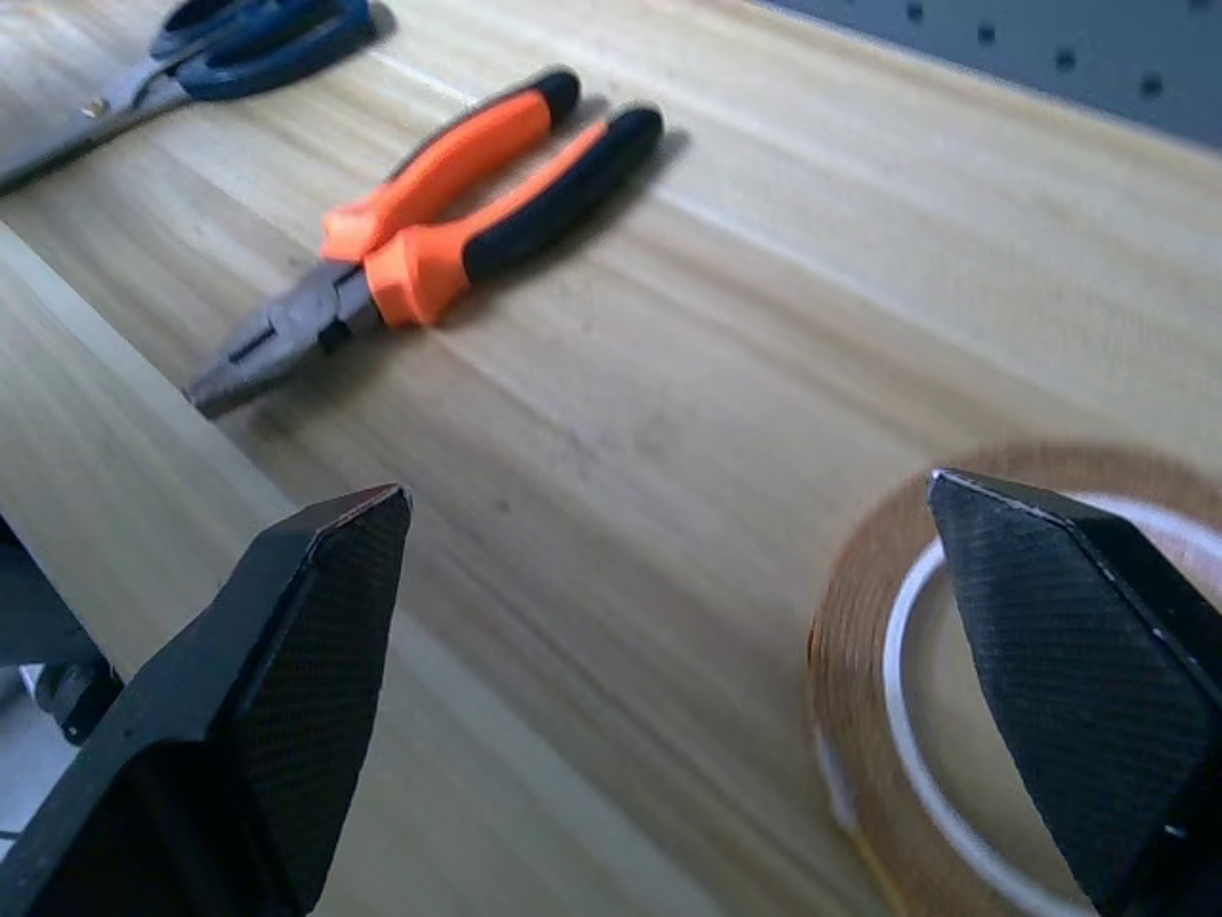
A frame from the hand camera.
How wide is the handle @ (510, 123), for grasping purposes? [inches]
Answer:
0.7 inches wide.
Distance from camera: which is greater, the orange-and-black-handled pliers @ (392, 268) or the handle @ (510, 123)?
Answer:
The handle is the farther one.
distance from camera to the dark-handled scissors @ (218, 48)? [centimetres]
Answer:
The camera is 29.2 centimetres from the dark-handled scissors @ (218, 48).
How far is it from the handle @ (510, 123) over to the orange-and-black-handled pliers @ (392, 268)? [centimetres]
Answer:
I get 7.3 centimetres.
